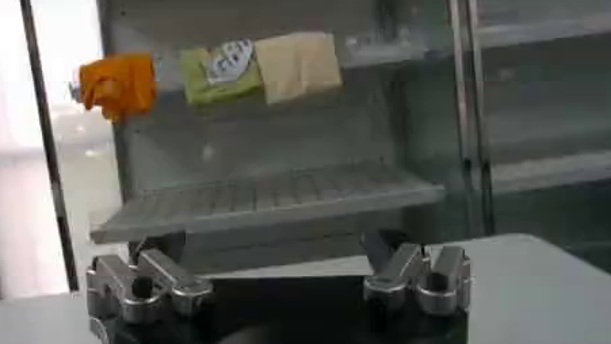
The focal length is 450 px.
Query: How wide is the cloth near column 296, row 56, so I know how far to open the claw (metres)? Number only.
Result: 0.183
